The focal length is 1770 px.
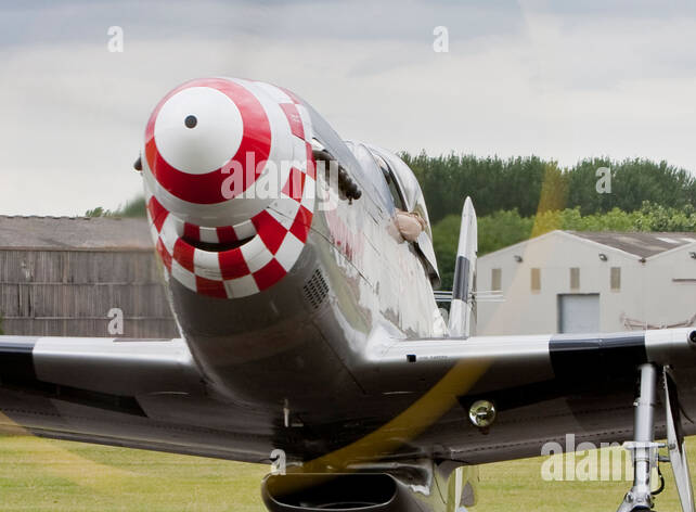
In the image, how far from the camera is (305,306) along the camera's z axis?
35.2 ft

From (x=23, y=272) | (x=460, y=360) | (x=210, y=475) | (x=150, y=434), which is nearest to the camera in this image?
(x=460, y=360)

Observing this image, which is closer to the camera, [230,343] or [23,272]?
[230,343]

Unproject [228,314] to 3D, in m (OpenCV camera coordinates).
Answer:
(-0.71, 0.34, 10.47)

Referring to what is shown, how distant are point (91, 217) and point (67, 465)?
90.0 ft

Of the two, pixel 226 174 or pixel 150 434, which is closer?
pixel 226 174

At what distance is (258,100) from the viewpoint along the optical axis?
978 centimetres

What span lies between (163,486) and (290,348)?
24763 mm

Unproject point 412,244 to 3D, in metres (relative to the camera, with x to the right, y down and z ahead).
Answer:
(0.50, -0.09, 13.80)

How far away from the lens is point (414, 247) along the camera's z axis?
13.9 metres

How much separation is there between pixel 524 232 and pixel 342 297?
2.40 metres

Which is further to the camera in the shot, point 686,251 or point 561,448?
point 686,251

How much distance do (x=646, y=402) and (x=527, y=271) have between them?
6.62 feet

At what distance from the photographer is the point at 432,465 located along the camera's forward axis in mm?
13997

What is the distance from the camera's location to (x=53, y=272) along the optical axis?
20.8m

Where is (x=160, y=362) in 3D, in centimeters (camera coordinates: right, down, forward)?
(-127, 72, 1201)

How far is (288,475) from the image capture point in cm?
1300

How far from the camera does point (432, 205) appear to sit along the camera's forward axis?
14376 millimetres

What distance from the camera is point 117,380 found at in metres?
12.5

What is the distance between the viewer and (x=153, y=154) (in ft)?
31.3

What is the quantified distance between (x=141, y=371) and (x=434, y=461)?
9.61 feet

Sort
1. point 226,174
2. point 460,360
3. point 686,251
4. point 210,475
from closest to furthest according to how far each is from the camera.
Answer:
point 226,174, point 460,360, point 210,475, point 686,251

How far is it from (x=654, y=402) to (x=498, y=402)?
145 cm
